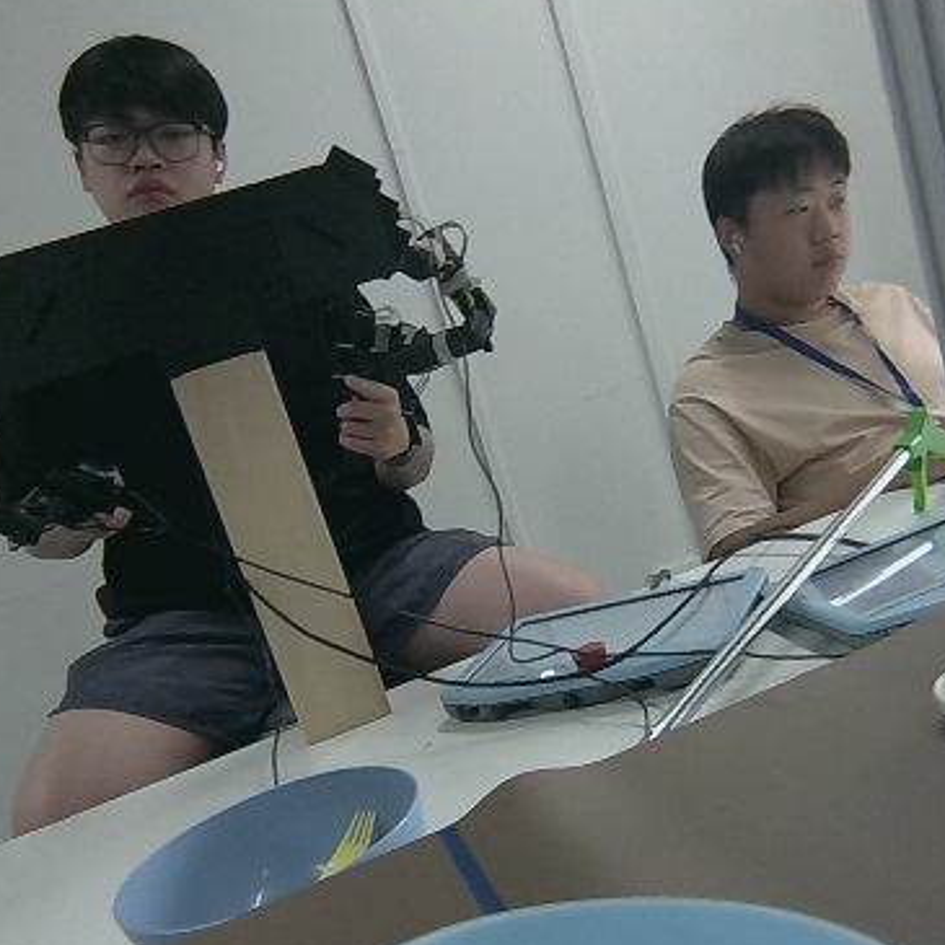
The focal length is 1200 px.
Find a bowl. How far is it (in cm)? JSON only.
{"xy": [255, 853], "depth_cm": 80.6}
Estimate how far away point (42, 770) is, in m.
1.32
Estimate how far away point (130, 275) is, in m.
1.13
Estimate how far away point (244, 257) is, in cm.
116.3
